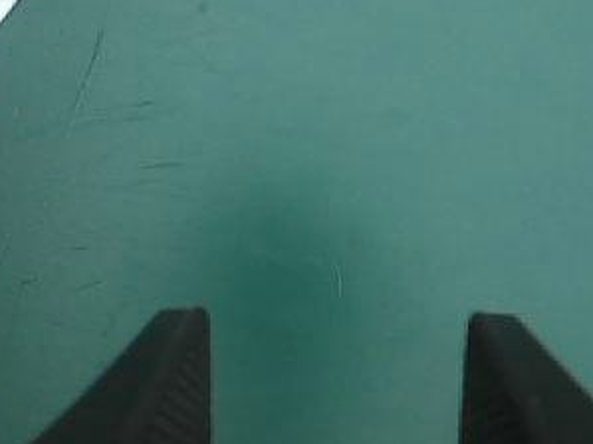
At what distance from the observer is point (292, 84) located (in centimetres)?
33.1

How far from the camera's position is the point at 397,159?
332 millimetres

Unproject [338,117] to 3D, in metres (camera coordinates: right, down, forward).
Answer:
(0.014, -0.035, 0.331)

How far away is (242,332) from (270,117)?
0.072m

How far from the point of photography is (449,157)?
33.2cm

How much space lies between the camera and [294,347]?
331 millimetres

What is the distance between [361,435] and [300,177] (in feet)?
0.286

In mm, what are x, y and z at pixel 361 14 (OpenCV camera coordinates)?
(22, -71, 331)

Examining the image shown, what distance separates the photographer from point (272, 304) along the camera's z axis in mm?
331

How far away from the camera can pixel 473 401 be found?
0.115 m

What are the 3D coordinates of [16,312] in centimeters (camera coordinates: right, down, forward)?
(-9.1, 2.9, 32.9)

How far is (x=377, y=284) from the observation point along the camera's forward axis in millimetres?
332

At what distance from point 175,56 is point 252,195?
0.054m

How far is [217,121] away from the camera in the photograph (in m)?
0.330

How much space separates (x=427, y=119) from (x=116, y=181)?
107 mm

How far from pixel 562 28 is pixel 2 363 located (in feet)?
0.716

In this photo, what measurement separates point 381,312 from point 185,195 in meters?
0.077

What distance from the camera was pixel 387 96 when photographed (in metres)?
0.332
